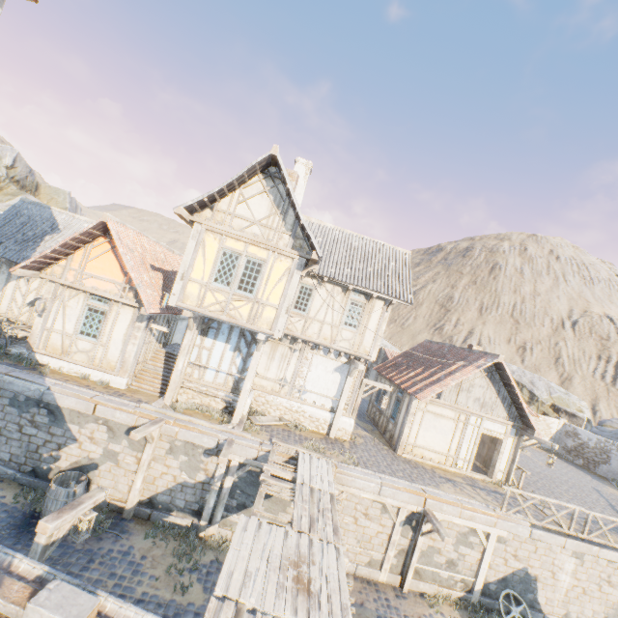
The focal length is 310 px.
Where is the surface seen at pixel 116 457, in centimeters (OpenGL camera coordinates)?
(-662, -510, -1062)

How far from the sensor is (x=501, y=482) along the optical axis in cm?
1516

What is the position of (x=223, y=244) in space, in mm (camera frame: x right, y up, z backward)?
(-3027, 2275, -10945)

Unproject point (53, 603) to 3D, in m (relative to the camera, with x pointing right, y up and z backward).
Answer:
(-3.36, -3.87, -4.07)

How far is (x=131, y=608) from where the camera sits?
4.60 meters

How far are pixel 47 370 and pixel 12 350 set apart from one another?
1.91 m

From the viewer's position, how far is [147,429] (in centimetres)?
971

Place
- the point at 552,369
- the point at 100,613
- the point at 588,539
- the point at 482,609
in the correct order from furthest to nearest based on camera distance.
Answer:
the point at 552,369, the point at 588,539, the point at 482,609, the point at 100,613

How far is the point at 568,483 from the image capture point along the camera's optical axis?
64.4 feet

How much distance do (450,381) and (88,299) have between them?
1605 cm

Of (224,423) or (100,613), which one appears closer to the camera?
(100,613)

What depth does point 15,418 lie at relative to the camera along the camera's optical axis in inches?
409

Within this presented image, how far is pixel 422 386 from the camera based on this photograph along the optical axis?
15.3m

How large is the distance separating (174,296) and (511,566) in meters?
16.0

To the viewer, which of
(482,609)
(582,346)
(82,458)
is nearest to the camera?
(82,458)

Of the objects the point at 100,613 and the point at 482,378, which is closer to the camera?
the point at 100,613

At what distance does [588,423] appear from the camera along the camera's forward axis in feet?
107

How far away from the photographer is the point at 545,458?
25.0m

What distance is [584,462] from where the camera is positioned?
26.4m

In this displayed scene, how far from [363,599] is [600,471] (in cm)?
2700

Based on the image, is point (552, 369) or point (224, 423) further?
point (552, 369)

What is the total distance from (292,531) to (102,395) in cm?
846

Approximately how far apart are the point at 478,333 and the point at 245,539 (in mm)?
62025
